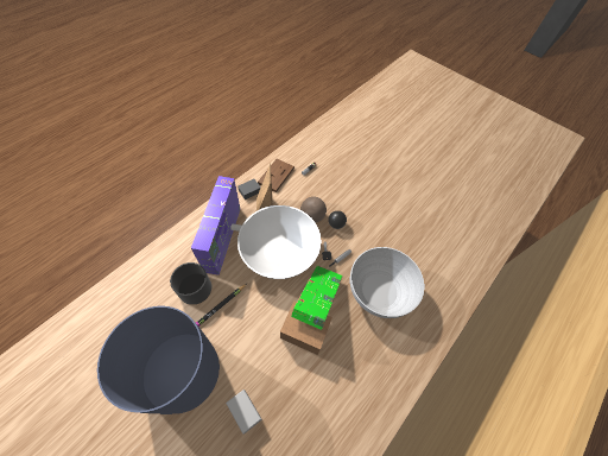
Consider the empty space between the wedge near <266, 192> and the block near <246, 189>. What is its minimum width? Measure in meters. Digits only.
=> 0.01
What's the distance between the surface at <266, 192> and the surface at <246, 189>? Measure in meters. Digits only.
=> 0.11
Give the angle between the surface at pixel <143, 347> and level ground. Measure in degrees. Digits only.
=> 88
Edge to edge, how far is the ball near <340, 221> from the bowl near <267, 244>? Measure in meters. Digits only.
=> 0.05
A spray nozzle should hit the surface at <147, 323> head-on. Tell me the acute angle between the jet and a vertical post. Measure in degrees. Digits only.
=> 89
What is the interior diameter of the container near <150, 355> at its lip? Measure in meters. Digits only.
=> 0.13
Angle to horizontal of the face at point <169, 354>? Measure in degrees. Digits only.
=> 0
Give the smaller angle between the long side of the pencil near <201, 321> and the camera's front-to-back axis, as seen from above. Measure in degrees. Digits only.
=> 41
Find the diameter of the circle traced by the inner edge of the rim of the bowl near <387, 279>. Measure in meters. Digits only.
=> 0.13
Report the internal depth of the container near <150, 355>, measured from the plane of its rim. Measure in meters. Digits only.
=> 0.15
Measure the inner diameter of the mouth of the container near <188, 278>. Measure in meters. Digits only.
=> 0.06
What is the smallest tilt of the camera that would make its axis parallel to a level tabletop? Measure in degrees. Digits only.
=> 59
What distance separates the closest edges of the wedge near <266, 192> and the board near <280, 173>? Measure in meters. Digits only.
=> 0.02
